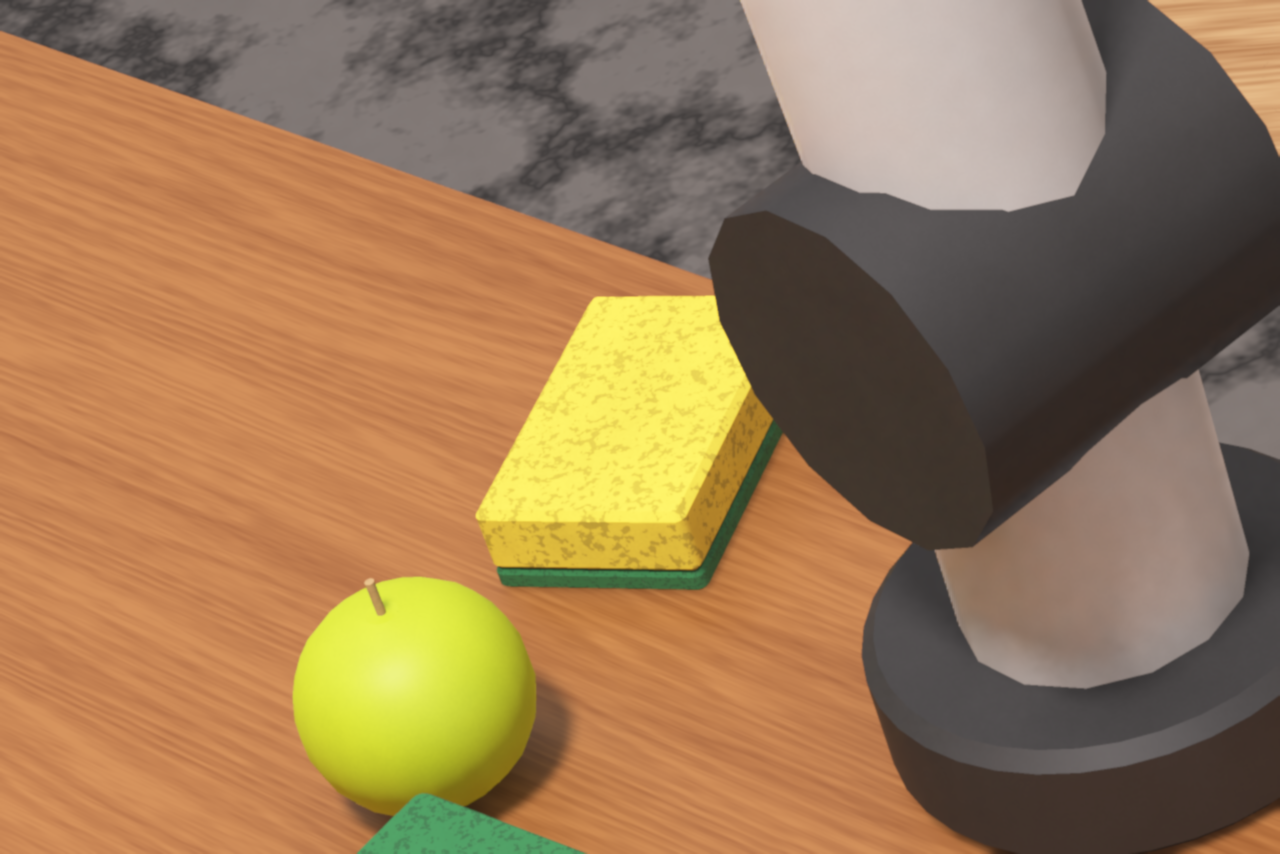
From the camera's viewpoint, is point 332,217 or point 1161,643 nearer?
point 1161,643

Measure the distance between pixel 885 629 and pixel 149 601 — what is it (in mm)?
245

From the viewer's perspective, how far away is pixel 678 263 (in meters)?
3.19

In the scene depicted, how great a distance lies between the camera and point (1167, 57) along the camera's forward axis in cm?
128.2

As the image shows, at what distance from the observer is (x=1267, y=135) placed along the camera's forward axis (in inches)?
50.54

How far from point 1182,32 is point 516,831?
24.9 cm

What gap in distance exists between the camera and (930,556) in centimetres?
139.1

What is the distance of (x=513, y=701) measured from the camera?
1399mm

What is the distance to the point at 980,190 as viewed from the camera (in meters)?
1.25

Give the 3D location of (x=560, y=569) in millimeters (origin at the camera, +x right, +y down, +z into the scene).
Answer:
(-21, 37, 1477)

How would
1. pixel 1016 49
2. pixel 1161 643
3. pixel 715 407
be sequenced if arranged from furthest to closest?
1. pixel 715 407
2. pixel 1161 643
3. pixel 1016 49

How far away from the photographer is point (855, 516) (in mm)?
1470

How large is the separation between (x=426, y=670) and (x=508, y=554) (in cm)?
9.6

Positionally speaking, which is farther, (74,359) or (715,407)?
(74,359)

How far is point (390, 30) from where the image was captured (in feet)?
11.38

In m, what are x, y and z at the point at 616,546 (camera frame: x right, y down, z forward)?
(-0.006, 0.031, 1.463)

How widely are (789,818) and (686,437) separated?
0.13 m
